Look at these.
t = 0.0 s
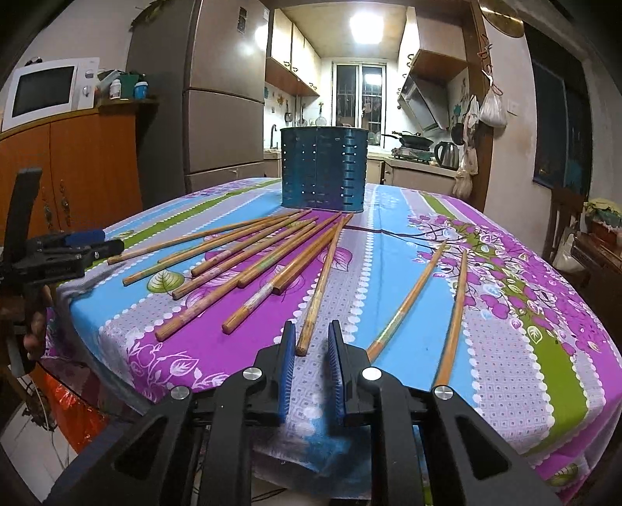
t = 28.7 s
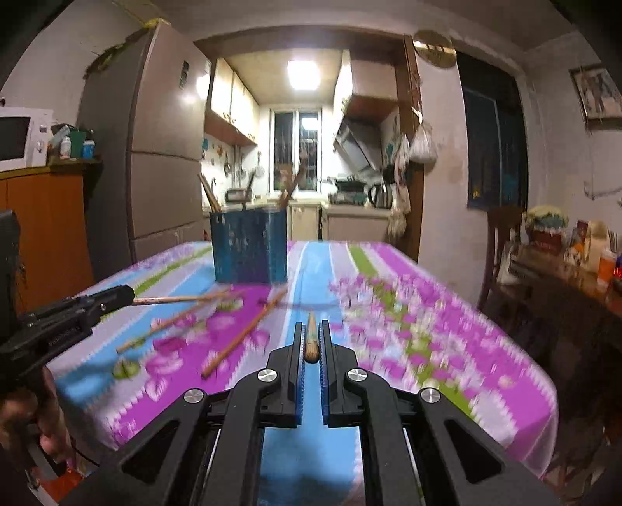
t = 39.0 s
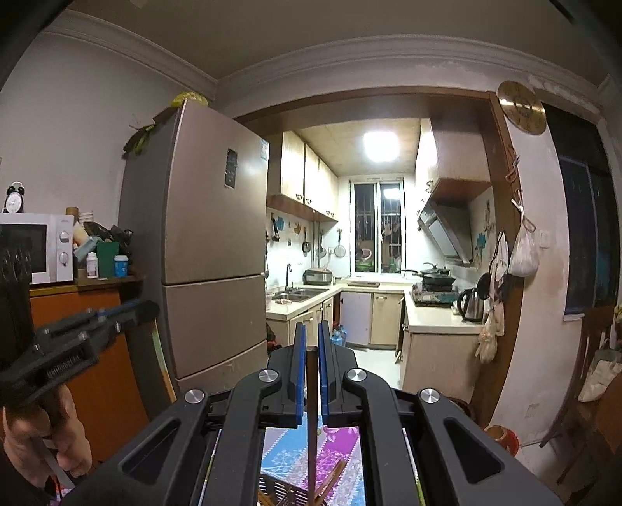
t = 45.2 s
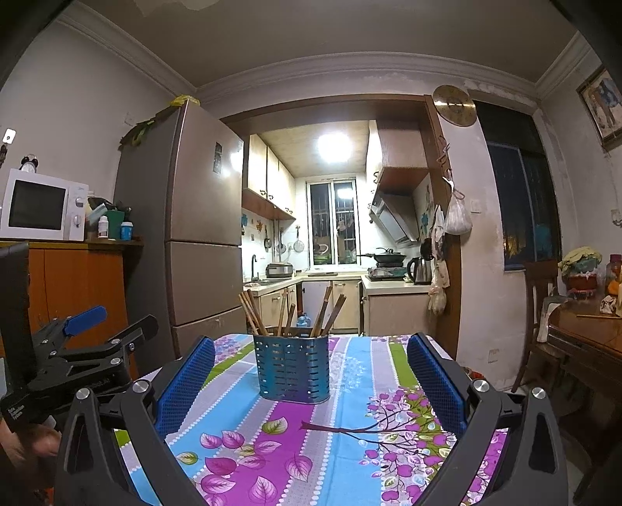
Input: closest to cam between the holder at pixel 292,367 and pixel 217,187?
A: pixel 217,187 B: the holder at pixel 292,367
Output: B
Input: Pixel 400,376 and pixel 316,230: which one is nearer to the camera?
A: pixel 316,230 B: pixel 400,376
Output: B
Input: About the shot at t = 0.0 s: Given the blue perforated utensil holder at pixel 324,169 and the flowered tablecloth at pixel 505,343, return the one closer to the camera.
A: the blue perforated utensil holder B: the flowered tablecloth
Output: B
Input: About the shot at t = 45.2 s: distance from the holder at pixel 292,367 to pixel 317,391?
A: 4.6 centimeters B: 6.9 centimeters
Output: B
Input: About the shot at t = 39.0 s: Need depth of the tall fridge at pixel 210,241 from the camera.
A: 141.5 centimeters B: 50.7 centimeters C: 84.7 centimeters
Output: C
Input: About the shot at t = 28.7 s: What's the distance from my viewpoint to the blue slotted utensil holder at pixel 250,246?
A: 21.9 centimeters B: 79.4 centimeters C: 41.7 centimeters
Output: C
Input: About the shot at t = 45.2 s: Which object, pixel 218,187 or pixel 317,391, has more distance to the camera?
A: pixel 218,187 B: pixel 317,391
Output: A
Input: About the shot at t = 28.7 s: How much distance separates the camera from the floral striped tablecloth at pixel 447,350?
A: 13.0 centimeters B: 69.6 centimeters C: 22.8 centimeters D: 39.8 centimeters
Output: C
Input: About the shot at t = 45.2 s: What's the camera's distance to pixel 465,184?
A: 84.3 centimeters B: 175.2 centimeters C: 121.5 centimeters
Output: C
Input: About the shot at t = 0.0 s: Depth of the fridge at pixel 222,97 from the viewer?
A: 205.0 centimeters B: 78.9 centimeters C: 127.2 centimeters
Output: B
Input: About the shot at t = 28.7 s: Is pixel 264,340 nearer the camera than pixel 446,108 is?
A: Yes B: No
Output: A
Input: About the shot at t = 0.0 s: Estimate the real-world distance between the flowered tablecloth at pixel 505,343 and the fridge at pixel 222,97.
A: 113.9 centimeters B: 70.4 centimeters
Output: A
